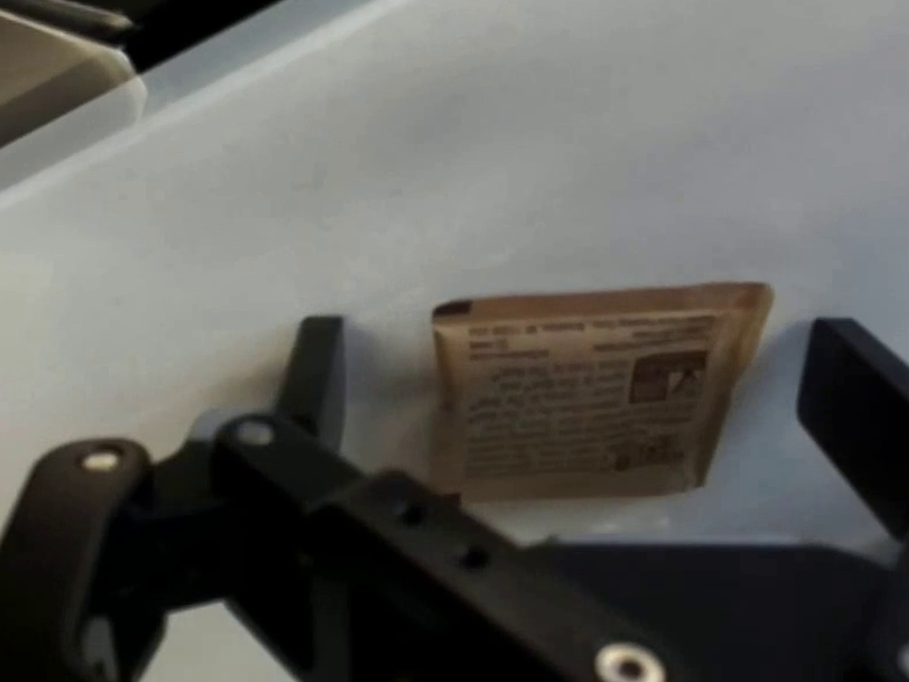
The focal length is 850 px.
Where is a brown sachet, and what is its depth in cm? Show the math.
Pixel: (593, 391)
Edge pixels: (439, 401), (734, 387)
Size in the image = √((734 - 439)² + (401 - 387)²) = 295 px
Physical size ≈ 5.3 cm
Distance = focal length · physical size / size in the image = 850 · 5.3 / 295 = 15.3 cm
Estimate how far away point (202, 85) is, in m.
0.14
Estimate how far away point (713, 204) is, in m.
0.15
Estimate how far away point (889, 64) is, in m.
0.14
